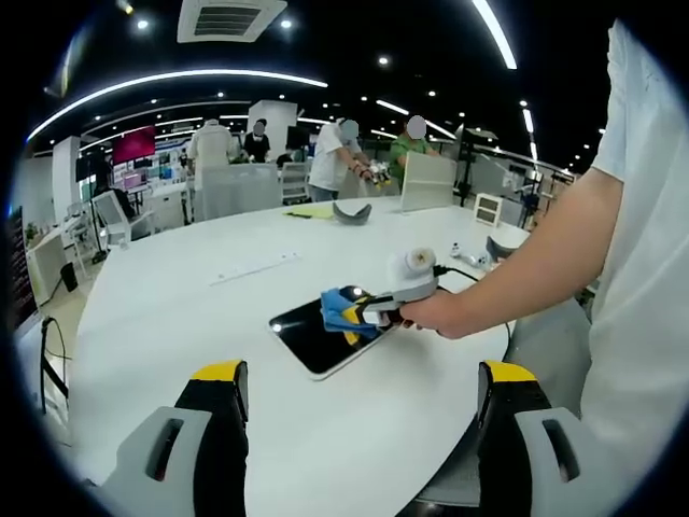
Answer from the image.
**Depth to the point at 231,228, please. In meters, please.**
0.84m

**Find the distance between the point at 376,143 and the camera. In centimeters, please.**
530cm

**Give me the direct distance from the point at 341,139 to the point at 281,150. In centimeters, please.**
401cm

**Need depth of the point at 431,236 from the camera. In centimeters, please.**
98cm

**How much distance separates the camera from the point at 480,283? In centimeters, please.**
25cm

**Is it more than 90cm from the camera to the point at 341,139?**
yes

